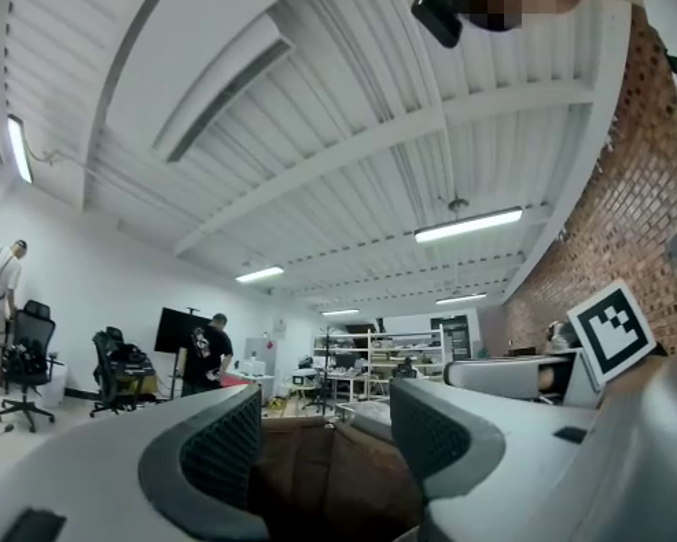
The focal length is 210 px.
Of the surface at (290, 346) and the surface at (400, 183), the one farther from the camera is the surface at (290, 346).
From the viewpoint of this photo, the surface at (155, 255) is 3.05 meters away.
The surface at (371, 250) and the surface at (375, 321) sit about 2.76 meters from each other.
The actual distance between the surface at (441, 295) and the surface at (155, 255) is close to 6.35 meters.
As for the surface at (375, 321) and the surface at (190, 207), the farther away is the surface at (375, 321).
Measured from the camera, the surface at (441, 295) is 4.93 meters away.
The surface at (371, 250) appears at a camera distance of 3.43 meters.
